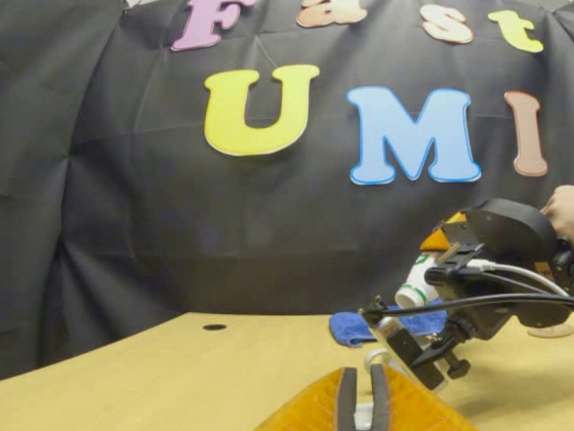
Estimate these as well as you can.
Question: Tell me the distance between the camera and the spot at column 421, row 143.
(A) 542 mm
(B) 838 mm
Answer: B

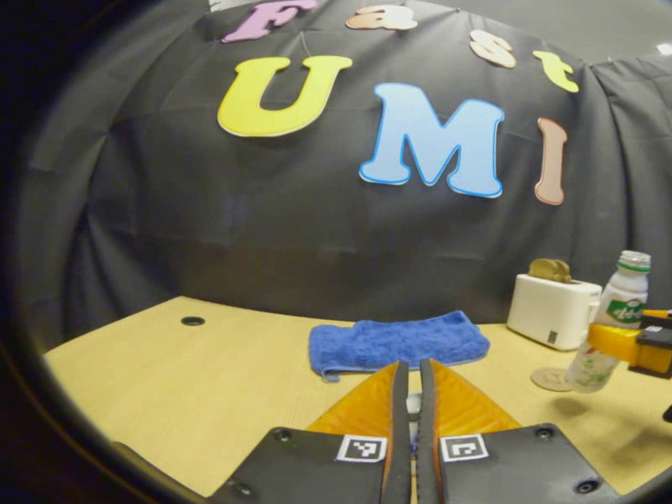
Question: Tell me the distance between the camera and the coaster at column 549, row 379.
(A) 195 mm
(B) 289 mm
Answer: B

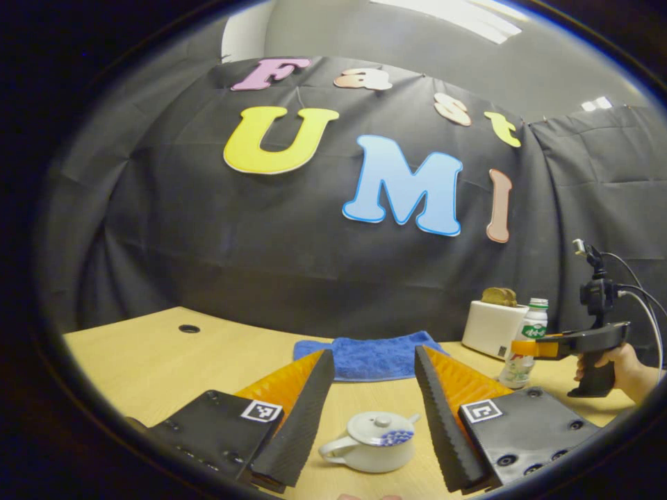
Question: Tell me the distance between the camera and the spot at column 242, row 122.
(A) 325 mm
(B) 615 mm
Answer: B

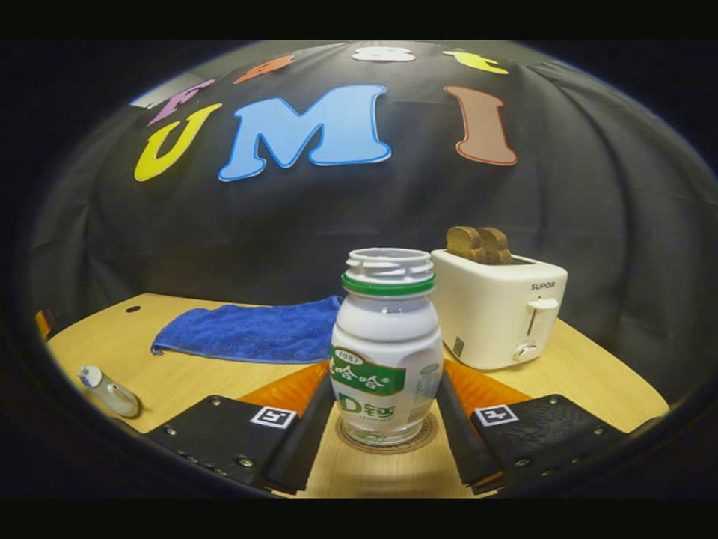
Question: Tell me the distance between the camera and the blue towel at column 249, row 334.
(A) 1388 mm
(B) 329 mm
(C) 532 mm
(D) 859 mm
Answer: B

